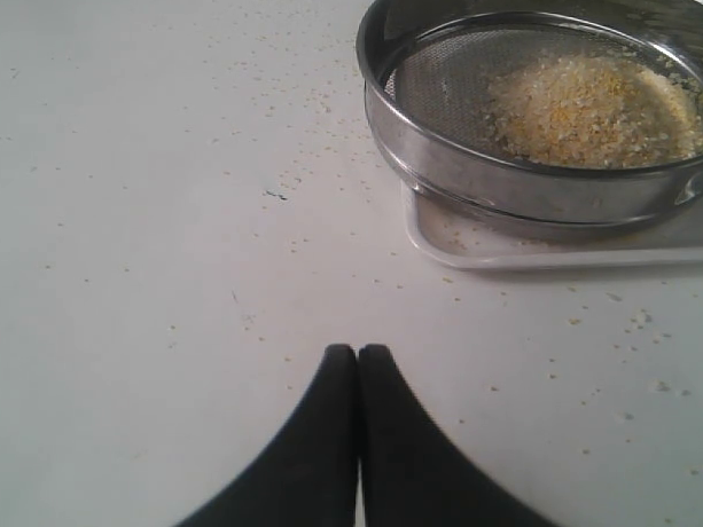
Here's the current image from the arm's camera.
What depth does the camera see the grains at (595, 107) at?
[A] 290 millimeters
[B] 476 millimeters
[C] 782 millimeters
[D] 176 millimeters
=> A
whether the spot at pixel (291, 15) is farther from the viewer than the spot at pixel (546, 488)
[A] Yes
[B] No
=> A
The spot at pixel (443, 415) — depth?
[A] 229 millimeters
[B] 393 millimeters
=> A
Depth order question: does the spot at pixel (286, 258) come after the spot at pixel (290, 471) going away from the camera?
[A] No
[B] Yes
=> B
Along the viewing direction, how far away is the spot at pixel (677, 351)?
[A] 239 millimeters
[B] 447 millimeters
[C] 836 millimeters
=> A
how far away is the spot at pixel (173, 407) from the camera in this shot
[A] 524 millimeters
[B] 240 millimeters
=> B
